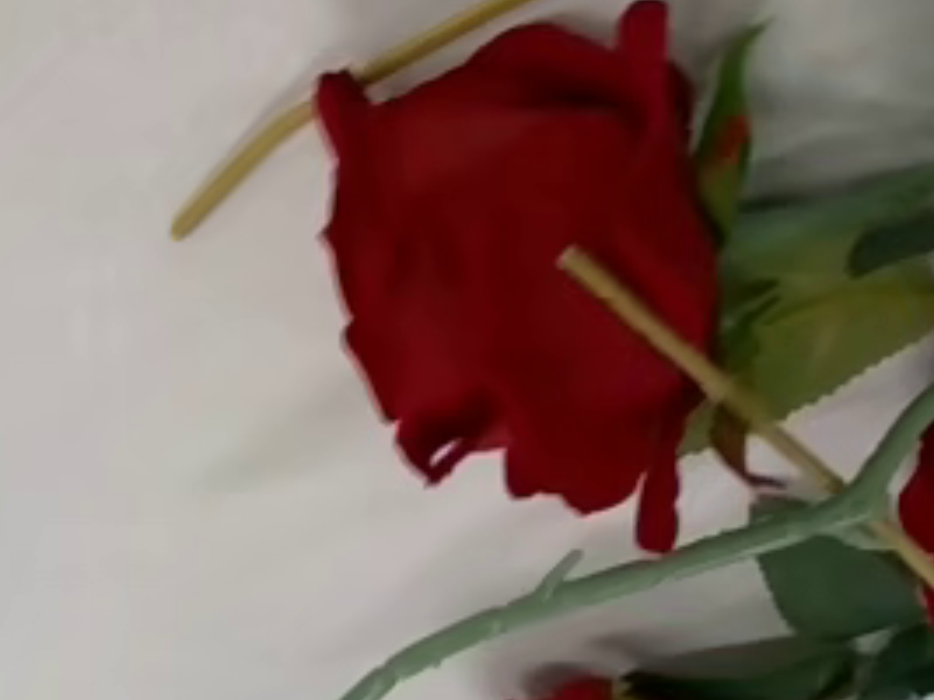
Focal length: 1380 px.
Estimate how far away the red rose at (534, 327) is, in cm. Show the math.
Actual size ≈ 7.4 cm
Endpoints: (488, 42), (562, 498)
Size in the image = √((562 - 488)² + (498 - 42)²) = 462 px
Distance = focal length × actual size / size in the image = 1380 × 7.4 / 462 = 22.1 cm
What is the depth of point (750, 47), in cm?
23.3
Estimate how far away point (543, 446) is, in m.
0.212
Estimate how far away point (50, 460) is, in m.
0.308
